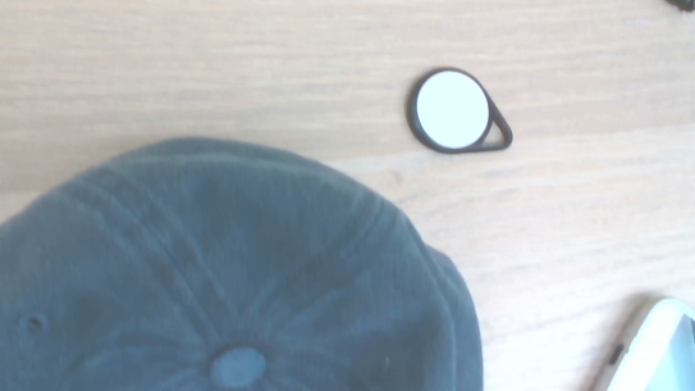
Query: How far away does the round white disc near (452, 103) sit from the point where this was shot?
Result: 29.9 centimeters.
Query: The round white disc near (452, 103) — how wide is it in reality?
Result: Around 2.9 centimeters across.
